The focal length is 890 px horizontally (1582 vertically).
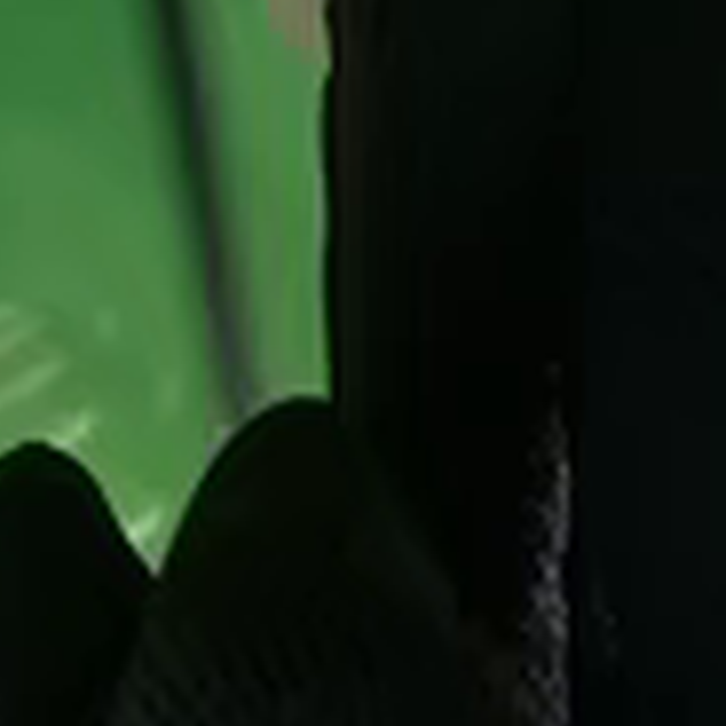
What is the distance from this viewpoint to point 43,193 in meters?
1.109

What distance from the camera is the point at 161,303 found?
119.2 centimetres

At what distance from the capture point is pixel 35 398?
3.689 ft

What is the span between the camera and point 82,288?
1.140m

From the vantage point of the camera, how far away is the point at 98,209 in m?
1.142

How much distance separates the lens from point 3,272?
3.594ft

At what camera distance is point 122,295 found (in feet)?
3.819

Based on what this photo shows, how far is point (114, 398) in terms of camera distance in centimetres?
117.0
